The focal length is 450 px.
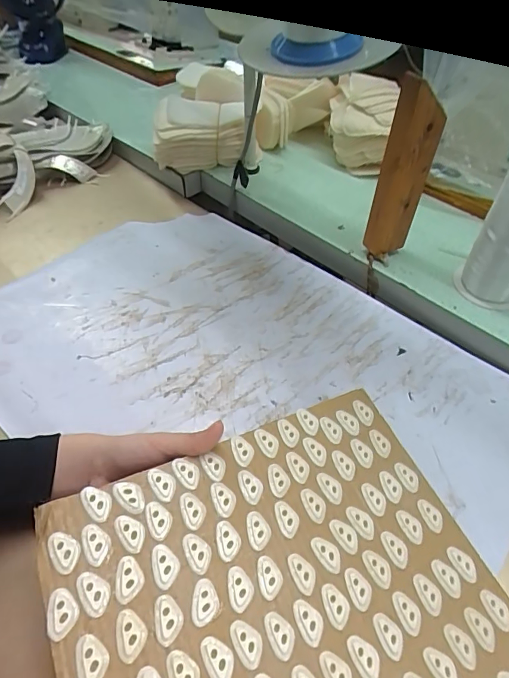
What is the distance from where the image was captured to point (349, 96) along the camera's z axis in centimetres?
66.6

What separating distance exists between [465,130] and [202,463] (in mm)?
507

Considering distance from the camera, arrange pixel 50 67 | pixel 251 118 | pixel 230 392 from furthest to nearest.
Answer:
pixel 50 67, pixel 251 118, pixel 230 392

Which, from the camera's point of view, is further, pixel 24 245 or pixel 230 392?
pixel 24 245

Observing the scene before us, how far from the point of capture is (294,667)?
0.874 ft

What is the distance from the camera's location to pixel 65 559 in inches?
10.85

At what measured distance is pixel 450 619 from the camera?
11.92 inches

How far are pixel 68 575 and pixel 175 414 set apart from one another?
181 millimetres

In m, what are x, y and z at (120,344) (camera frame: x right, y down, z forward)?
(-0.146, 0.006, 0.485)

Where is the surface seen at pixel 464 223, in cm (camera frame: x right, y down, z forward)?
(28.4, -15.7, 60.1)

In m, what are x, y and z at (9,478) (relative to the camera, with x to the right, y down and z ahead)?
(-0.188, 0.107, 0.341)

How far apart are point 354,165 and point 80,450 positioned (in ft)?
1.77

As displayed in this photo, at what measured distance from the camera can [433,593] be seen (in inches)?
12.25

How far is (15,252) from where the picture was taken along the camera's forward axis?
568 millimetres

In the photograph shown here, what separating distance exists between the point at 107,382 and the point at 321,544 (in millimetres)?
261

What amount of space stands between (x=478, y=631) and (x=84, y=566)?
264 millimetres

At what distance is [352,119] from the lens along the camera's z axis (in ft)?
2.05

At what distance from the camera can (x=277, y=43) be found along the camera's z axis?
1.141 feet

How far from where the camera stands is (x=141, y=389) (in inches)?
17.73

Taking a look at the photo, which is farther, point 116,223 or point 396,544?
point 116,223

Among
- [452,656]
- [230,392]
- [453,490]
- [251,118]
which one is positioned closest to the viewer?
[452,656]

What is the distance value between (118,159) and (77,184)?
0.08 metres

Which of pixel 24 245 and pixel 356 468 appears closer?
pixel 356 468
